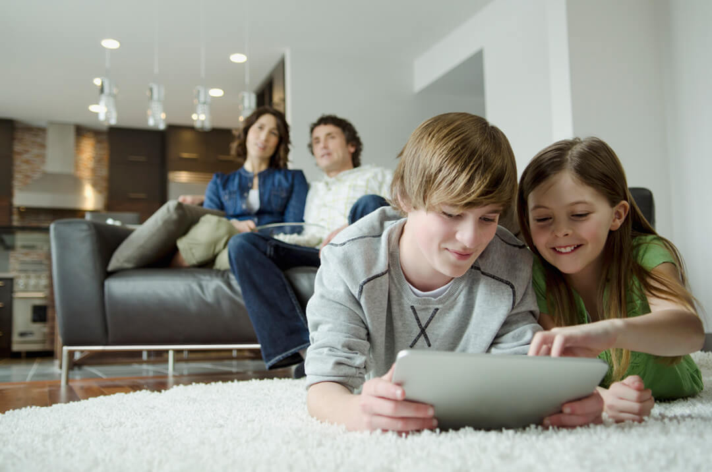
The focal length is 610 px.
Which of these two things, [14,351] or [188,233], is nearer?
[188,233]

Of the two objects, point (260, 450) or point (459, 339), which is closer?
point (260, 450)

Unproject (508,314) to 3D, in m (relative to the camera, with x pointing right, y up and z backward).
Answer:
(0.27, -0.14, -1.08)

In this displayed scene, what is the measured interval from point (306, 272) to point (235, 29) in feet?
12.0

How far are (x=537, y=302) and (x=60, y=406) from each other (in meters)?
1.17

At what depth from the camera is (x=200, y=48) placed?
559cm

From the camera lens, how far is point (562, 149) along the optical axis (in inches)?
47.2

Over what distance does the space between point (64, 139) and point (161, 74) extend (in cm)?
242

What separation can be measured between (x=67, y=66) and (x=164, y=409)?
557cm

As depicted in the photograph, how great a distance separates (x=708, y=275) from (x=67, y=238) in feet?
11.2

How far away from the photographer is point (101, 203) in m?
8.05

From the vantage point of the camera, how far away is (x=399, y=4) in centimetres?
493

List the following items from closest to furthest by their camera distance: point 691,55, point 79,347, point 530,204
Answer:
point 530,204, point 79,347, point 691,55

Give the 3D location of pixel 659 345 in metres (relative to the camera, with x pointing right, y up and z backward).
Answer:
(0.46, -0.17, -0.91)

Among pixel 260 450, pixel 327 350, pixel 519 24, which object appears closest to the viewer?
pixel 260 450

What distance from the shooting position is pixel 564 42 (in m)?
3.69

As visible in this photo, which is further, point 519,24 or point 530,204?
point 519,24

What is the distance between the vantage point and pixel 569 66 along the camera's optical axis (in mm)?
3641

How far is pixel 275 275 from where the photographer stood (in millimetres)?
2170

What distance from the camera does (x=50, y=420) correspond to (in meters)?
1.25

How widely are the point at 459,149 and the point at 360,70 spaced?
5321mm

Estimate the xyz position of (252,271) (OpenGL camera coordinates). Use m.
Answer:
(-0.37, -0.13, -2.16)

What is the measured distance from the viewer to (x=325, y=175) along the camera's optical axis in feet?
9.68
